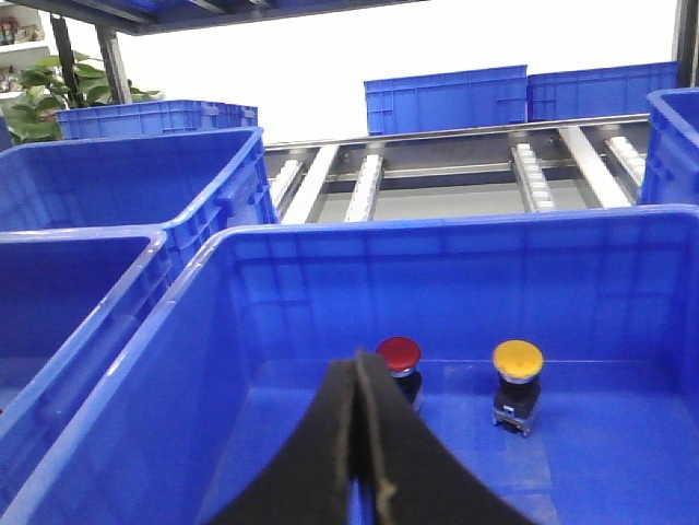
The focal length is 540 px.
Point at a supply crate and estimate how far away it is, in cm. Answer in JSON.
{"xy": [164, 117], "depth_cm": 159.2}
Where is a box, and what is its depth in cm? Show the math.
Location: (484, 97)
Edge pixels: (367, 109), (526, 93)
Apparent size = √((526 - 367)² + (109 - 93)²) = 160 px
True size ≈ 42.0 cm
Depth = focal length × true size / apparent size = 540 × 42.0 / 160 = 141.8 cm
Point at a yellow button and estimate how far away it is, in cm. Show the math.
Location: (518, 360)
Edge pixels: (494, 359), (543, 359)
Apparent size = 543 - 494 = 49 px
True size ≈ 3.8 cm
Depth = focal length × true size / apparent size = 540 × 3.8 / 49 = 41.9 cm
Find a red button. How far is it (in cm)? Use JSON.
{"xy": [401, 352], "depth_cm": 46.1}
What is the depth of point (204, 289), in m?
0.462
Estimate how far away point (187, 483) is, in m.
0.416
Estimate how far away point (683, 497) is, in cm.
39.8
